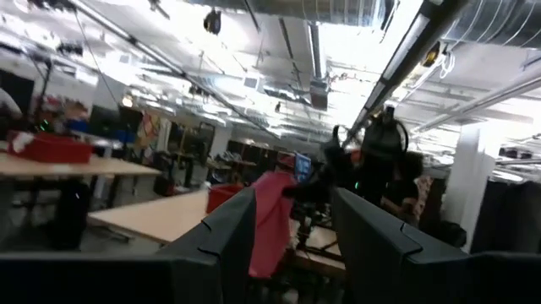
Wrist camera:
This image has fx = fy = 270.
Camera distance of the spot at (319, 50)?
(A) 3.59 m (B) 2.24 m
A
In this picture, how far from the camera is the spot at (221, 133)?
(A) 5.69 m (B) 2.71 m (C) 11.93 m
A
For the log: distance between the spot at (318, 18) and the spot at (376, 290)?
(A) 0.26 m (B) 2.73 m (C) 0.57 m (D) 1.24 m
B
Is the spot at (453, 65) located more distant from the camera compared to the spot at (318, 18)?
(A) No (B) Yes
B
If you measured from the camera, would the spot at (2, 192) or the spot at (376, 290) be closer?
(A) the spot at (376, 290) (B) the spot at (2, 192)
A
